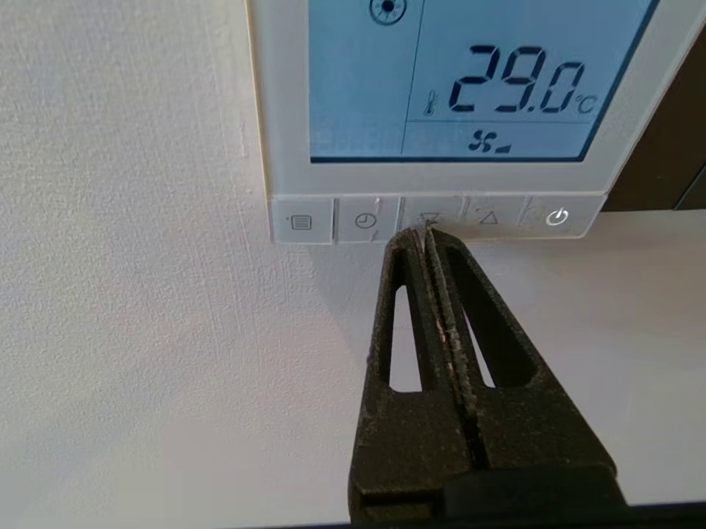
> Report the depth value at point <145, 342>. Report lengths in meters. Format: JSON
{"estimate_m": 0.169}
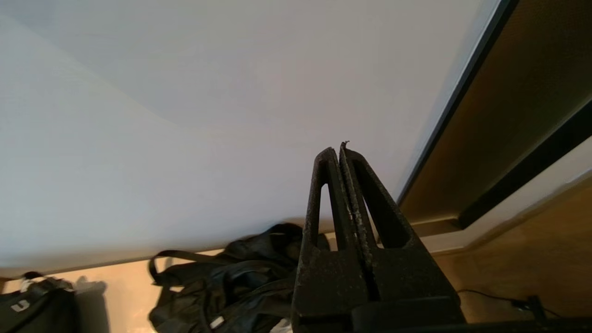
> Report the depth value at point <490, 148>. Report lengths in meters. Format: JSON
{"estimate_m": 0.513}
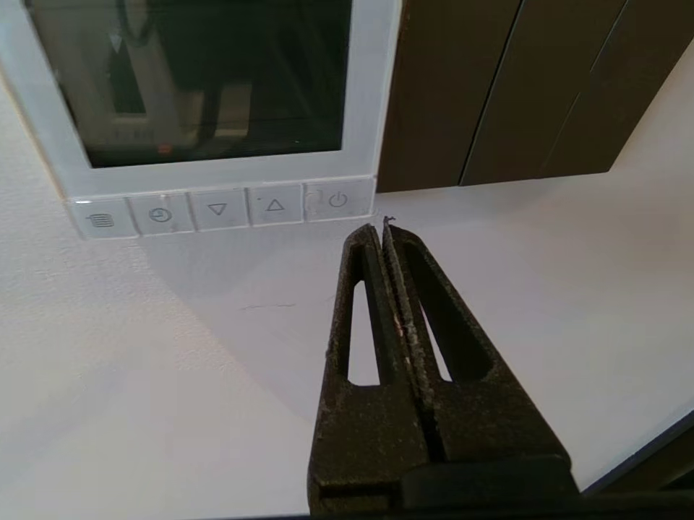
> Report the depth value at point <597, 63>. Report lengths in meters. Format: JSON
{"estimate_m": 0.129}
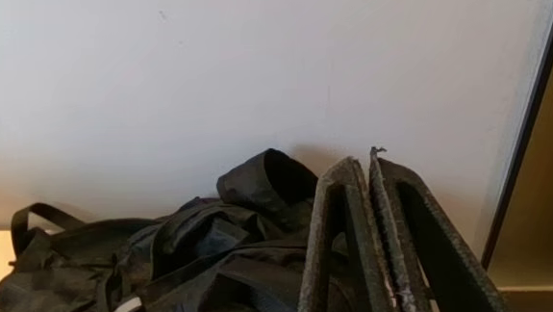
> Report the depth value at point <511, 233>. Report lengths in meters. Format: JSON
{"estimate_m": 0.822}
